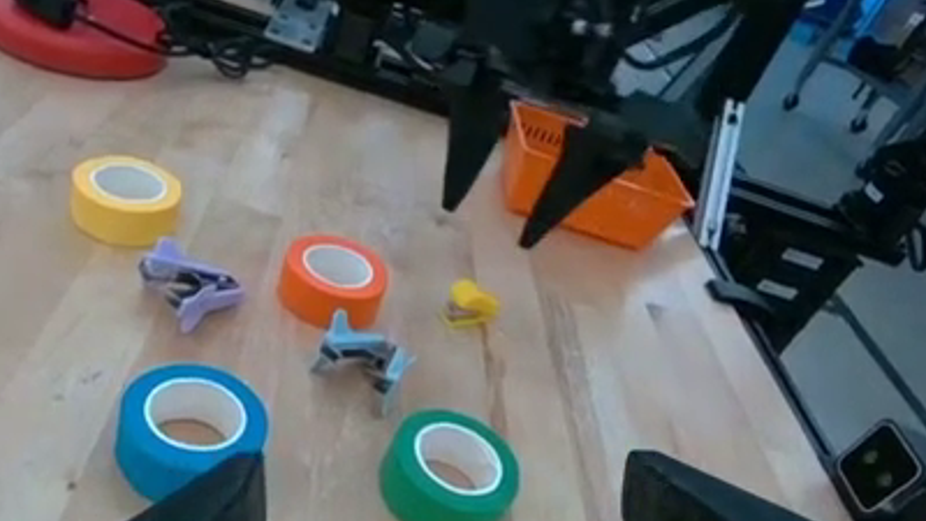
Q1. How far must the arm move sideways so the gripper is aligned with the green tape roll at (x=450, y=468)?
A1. 2.6 cm to the right

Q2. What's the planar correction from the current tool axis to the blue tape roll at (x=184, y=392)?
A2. 9.4 cm to the left, 7.7 cm down

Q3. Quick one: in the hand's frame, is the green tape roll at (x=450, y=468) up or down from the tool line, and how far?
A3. 11.9 cm down

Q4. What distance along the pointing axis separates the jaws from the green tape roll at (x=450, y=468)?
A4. 21.4 cm

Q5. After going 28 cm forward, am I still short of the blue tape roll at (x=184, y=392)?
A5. no

